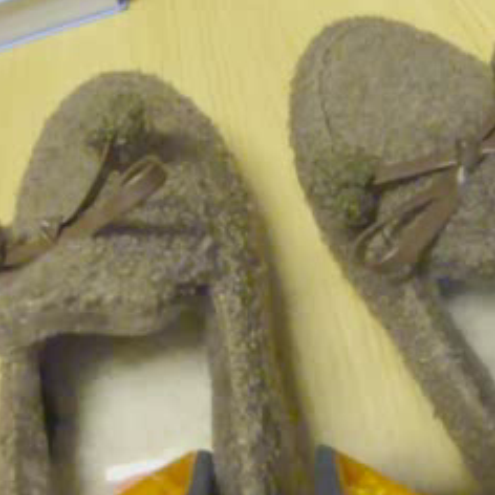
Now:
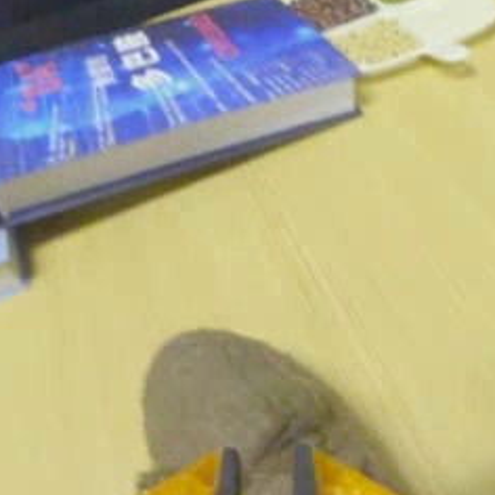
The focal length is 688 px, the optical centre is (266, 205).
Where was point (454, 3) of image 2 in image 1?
out of view
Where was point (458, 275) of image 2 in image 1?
out of view
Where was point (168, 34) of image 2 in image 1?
out of view
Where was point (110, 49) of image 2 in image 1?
out of view
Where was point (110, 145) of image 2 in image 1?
out of view
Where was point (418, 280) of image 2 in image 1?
out of view
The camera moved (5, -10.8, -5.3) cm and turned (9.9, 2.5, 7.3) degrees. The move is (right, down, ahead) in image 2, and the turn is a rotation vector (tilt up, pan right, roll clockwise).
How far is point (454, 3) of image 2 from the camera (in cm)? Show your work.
Same point in image 1: out of view, so can't triangulate
Depth by eye: about 56.5 cm
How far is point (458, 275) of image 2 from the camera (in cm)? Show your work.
Same point in image 1: out of view, so can't triangulate
Depth by eye: about 37.4 cm
